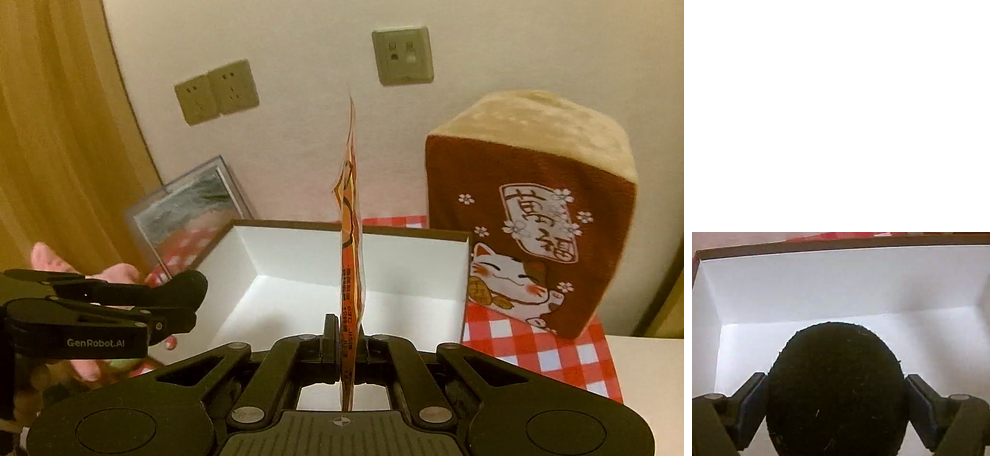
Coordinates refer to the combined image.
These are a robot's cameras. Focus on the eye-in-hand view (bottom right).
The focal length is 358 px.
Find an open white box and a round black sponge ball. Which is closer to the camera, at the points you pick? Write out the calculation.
Open white box: pixel (847, 287), depth ≈ 39.9 cm
Round black sponge ball: pixel (834, 402), depth ≈ 11.9 cm
Depths: 11.9 < 39.9
Answer: round black sponge ball
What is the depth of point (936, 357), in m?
0.394
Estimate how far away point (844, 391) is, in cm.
12.1
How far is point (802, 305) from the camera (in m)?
0.414
